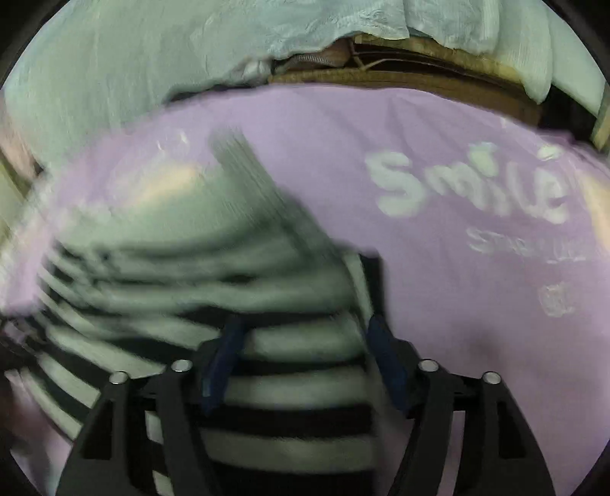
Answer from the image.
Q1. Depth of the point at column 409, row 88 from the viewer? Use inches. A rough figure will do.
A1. That's 14 in.

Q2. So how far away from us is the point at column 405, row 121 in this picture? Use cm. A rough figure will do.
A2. It's about 21 cm away.

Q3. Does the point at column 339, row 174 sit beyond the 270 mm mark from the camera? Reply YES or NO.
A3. NO

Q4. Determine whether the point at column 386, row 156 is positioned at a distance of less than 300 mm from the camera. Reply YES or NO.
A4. YES

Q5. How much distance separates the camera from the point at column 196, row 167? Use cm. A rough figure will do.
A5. The depth is 24 cm.

